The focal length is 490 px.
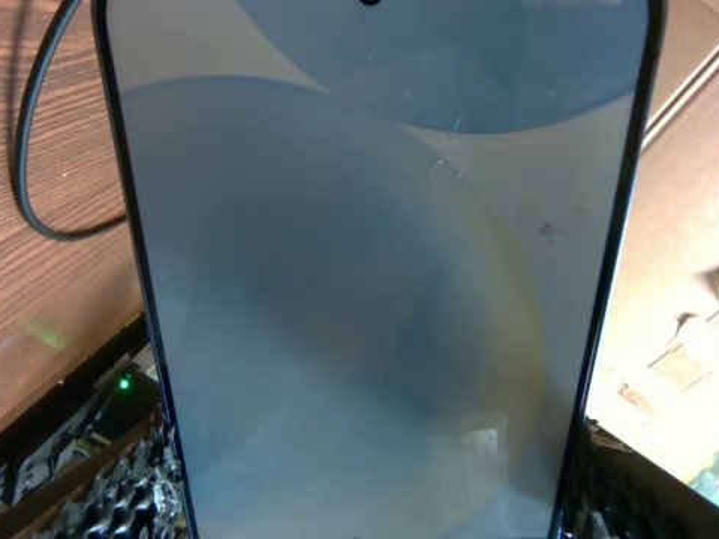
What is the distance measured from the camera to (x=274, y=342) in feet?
0.273

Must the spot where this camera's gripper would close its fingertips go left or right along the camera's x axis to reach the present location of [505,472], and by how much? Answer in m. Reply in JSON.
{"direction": "right", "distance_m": 0.024}

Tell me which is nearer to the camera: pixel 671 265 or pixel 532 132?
pixel 532 132

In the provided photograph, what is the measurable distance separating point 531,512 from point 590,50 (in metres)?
0.080

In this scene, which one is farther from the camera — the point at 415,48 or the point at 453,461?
the point at 453,461

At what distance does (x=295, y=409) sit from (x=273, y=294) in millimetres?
23

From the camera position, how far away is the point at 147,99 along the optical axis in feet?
0.232

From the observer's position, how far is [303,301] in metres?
0.080

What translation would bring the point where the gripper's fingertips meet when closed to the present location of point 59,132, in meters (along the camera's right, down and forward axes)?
(-0.144, -0.098, 0.138)

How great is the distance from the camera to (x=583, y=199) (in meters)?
0.070

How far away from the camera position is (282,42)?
0.067 meters

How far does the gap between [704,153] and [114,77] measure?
0.864m

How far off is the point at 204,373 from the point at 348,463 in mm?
31

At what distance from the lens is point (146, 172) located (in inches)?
2.94

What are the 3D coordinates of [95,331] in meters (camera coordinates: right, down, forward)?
(-0.219, 0.051, 0.410)

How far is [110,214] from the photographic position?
0.322 m

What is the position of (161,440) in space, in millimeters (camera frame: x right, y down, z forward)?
(-34, 30, 85)

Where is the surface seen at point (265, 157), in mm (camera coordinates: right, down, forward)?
(-14, -16, 73)

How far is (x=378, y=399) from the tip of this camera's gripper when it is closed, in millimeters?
14

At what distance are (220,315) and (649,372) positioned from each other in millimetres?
1040

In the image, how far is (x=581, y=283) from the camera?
0.075 meters

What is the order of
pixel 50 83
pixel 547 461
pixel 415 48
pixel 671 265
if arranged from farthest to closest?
pixel 671 265 > pixel 50 83 > pixel 547 461 > pixel 415 48

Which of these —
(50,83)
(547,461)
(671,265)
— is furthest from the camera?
(671,265)

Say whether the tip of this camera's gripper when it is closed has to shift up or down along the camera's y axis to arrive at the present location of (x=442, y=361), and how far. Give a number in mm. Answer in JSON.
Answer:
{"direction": "up", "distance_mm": 18}

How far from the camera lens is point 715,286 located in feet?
2.635

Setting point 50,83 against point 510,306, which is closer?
point 510,306

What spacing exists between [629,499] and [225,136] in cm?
8.0
